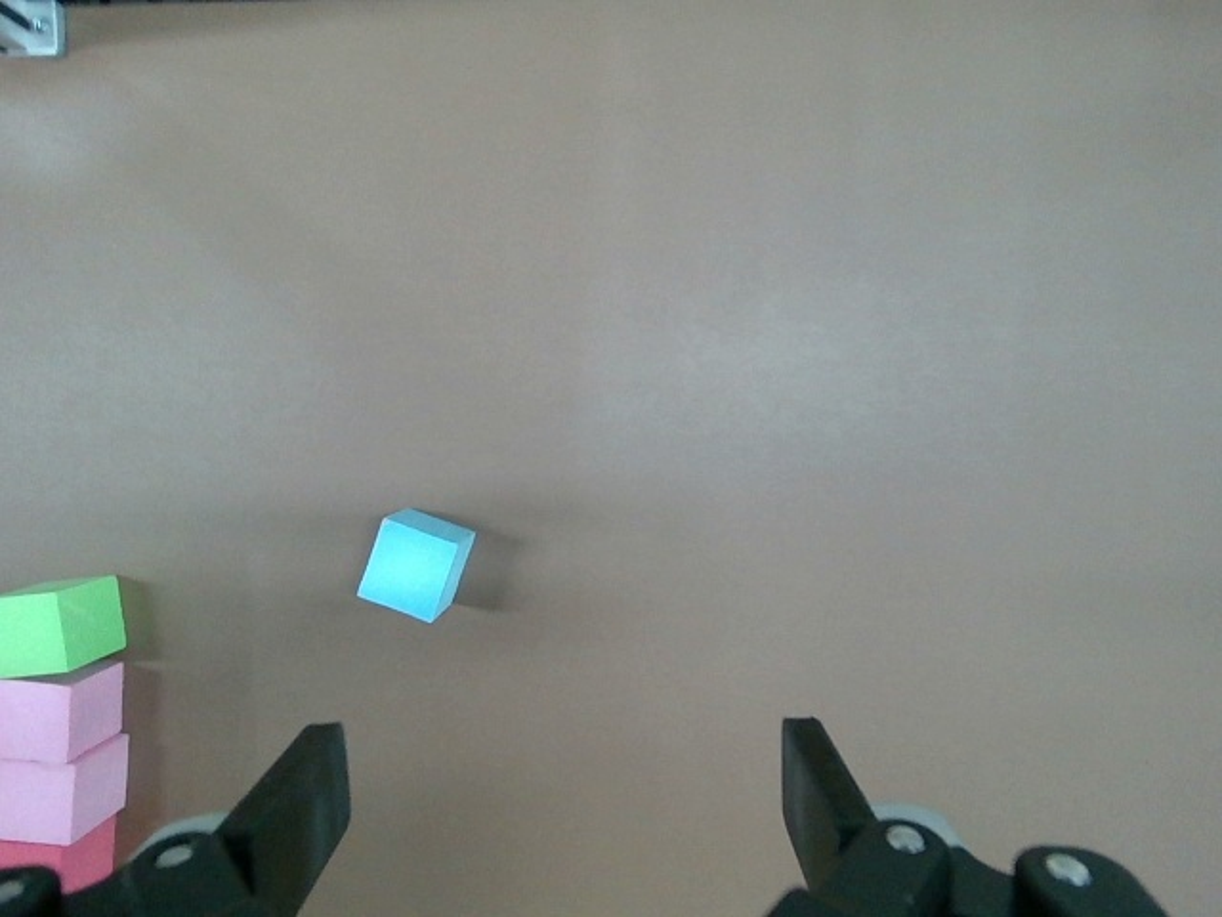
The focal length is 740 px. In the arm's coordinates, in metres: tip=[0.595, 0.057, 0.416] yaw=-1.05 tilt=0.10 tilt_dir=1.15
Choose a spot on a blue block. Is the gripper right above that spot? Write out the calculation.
Blue block: pixel (417, 558)
Spot straight below the gripper: (628, 517)
Gap right in the picture: about -0.149 m
Gap up in the picture: about -0.022 m
Picture right, in the arm's axes = (cos(yaw), sin(yaw)) = (cos(-1.05), sin(-1.05)) = (0.498, -0.867)
Picture up, in the arm's axes = (-sin(yaw), cos(yaw)) = (0.867, 0.498)
Move = gap right * picture right + gap up * picture up = -0.149 * (0.498, -0.867) + (-0.022) * (0.867, 0.498) = (-0.093, 0.118) m
New position = tip + move = (0.595, 0.057) + (-0.093, 0.118) = (0.502, 0.175) m
Length of the move = sqrt((-0.093)^2 + 0.118^2) = 0.150 m
Lined up (within 0.02 m)? 0.150 >= 0.02, so no
